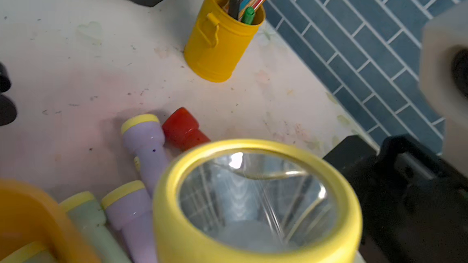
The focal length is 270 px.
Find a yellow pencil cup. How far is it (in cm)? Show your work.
Location: (219, 40)
Edge pixels: (197, 17), (247, 46)
Apparent span = √((247 − 197)² + (46 − 17)²) = 58 px
Real span ≈ 8.3 cm
Depth = focal length × real span / apparent span = 270 × 8.3 / 58 = 38.6 cm
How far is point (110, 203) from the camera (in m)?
0.266
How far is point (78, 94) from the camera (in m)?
0.342
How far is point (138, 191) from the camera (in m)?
0.279
